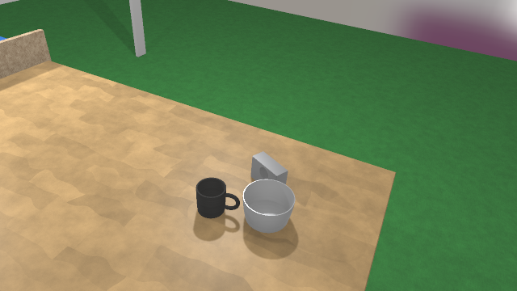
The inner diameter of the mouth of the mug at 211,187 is 65 mm.
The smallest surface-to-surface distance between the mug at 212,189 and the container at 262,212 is 8 mm.
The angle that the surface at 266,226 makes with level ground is 81°.
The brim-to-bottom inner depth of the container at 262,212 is 63 mm.
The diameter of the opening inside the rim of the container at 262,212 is 121 mm.
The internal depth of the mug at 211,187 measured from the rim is 67 mm.
